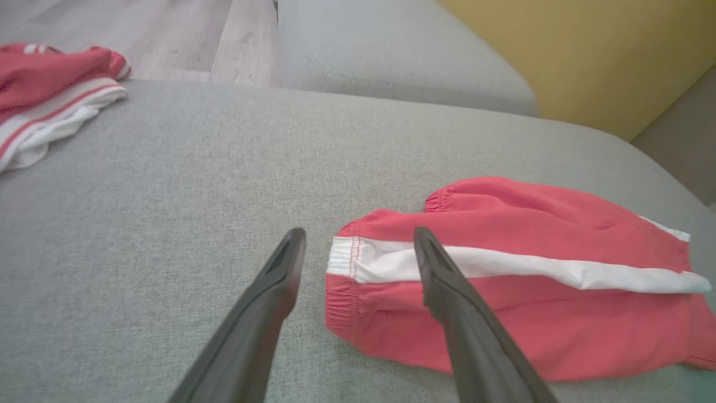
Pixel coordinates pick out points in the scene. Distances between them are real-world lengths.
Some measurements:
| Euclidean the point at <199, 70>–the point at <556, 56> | 44.6 inches. |
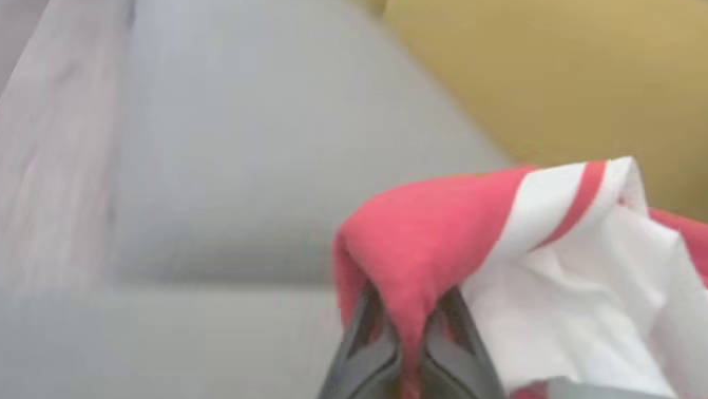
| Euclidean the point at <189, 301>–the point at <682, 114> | 24.5 inches. |
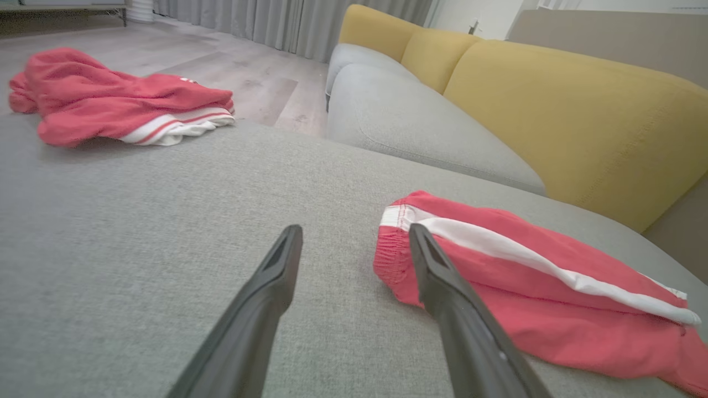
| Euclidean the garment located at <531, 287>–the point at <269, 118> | 56.2 inches. |
